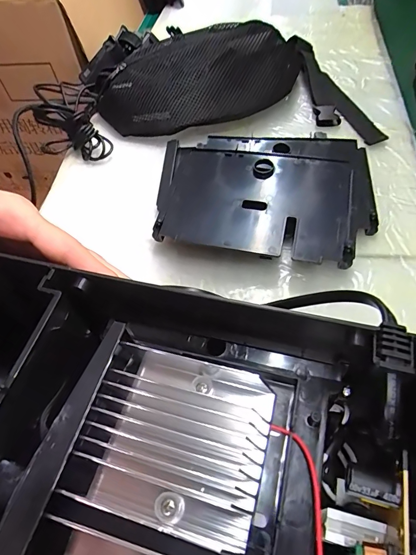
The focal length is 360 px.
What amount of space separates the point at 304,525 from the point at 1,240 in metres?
0.21

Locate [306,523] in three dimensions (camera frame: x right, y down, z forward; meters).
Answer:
(0.040, 0.100, 0.145)

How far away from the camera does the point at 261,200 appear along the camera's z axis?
1.132 ft

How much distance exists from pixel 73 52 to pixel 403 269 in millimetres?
563

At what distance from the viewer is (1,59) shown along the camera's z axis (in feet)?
1.92

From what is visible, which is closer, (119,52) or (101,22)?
(119,52)

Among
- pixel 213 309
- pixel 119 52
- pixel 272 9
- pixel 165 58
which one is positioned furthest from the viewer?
pixel 272 9

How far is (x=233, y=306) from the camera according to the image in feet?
0.54

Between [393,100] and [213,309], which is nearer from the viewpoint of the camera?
[213,309]

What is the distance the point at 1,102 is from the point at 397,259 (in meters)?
0.70

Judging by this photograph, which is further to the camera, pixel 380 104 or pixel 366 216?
pixel 380 104

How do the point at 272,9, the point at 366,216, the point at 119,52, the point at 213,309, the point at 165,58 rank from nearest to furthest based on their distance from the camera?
the point at 213,309
the point at 366,216
the point at 165,58
the point at 119,52
the point at 272,9

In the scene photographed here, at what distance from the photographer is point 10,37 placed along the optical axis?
558 mm

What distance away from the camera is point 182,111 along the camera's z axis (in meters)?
0.45

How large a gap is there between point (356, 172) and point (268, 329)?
0.25m

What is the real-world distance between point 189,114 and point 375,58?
12.09 inches

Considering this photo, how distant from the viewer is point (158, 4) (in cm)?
70.9

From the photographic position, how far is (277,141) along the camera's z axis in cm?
38.4

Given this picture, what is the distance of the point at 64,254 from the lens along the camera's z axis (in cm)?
19.6

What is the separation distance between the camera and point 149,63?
0.47 meters

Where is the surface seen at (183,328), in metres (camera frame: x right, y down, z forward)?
(-0.013, 0.028, 0.192)

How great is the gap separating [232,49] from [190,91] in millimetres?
77

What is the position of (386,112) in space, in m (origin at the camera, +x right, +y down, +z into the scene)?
(0.233, -0.216, 0.468)
